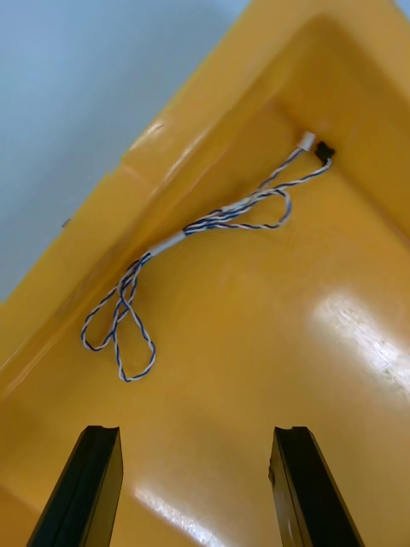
**Question:** does the point at (325, 87) sit closer to the lens than the point at (336, 197) does
**Answer:** Yes

**Question:** does the point at (104, 308) sit closer to the lens than the point at (231, 74) does
**Answer:** No

**Question:** I want to know how far the point at (32, 374) is from the camera. Measure in centimetres. Tell me briefly.
**Answer:** That's 18.9 cm.

**Question:** Camera distance of the point at (344, 391)? Measure in centimetres. Tell me briefly.
**Answer:** Around 19.7 cm.

**Question:** Estimate how far the point at (325, 87) lies from the point at (246, 519) in the physical scene. Measure in centimetres. Tell me briefly.
**Answer:** It's about 24.2 cm.

**Question:** i need the depth for the point at (246, 519)
Measure in centimetres. Tell me briefly.
**Answer:** The depth is 21.0 cm.

